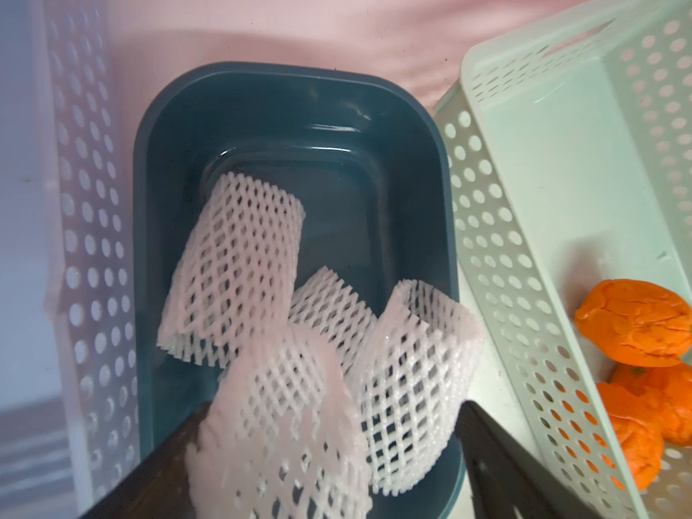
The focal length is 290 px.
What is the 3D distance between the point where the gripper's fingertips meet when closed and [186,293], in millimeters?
87

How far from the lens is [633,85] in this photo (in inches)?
11.08

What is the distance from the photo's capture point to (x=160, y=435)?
132mm

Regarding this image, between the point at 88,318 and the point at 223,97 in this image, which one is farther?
the point at 223,97

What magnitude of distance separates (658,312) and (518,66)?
19.7 centimetres

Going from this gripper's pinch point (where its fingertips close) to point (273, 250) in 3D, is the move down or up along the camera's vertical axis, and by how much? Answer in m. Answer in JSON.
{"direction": "up", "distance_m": 0.054}

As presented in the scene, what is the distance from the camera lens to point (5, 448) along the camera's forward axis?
0.16 m

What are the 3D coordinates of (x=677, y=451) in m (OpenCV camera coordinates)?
(0.271, 0.147, 0.247)

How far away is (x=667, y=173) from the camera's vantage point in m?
0.29

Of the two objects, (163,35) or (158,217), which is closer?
(158,217)

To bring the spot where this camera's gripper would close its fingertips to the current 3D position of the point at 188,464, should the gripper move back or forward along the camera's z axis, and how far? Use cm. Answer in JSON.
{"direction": "back", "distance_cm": 2.1}

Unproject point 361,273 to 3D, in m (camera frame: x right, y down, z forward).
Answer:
(0.011, 0.009, 0.219)

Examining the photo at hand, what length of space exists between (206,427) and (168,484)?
1.3 centimetres

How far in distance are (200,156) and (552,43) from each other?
234 millimetres

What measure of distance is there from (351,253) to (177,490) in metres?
0.16

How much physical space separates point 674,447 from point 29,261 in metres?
0.49

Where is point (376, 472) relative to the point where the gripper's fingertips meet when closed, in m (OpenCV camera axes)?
(0.019, 0.058, 0.062)

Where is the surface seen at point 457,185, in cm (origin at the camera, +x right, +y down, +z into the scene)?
(7.7, -4.8, 20.3)

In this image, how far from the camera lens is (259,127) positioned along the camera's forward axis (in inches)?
7.35

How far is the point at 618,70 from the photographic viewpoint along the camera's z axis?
0.938 ft

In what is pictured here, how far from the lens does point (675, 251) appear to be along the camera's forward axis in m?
0.31

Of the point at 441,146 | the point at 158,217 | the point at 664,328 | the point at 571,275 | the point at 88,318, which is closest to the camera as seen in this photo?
the point at 88,318

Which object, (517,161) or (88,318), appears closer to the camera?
(88,318)

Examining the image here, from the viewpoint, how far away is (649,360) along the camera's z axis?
0.750 feet

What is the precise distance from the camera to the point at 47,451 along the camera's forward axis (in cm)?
16.5

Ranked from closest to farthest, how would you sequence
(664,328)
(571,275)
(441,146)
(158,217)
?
(158,217)
(441,146)
(664,328)
(571,275)
